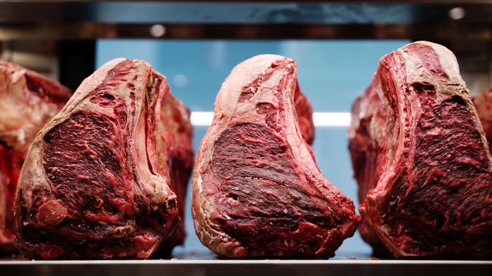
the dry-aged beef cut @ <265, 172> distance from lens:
100.9 cm
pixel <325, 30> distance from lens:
136.5 cm
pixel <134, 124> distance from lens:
104.5 cm
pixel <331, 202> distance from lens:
98.9 cm
